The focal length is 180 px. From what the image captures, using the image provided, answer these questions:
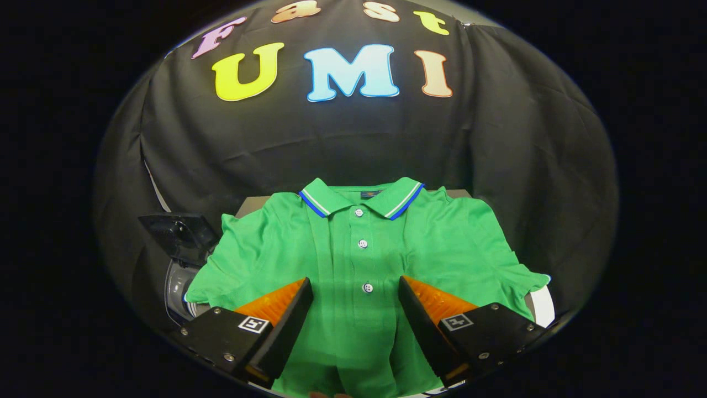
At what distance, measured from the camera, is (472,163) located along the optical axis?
703 millimetres

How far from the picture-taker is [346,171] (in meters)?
0.77

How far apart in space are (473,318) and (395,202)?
7.06 inches

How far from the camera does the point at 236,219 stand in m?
0.20

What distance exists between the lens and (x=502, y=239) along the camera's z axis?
0.556 feet

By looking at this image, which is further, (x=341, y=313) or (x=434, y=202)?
(x=434, y=202)

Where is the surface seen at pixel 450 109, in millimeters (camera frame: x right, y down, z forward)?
(410, -489, 608)

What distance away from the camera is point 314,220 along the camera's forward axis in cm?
20.1

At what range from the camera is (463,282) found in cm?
13.5

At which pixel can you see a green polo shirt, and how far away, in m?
(359, 249), 0.167 m

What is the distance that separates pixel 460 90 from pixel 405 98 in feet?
0.98

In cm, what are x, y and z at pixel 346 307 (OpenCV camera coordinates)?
(-0.9, 9.1, 12.2)

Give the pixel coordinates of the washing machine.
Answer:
(179,282)

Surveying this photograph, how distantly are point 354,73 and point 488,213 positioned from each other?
0.69 m

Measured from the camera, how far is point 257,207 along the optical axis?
0.25 meters

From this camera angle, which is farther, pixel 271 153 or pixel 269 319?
pixel 271 153

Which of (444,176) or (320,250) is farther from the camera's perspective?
(444,176)

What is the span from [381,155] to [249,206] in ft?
1.99

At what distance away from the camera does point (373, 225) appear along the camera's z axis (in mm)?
198
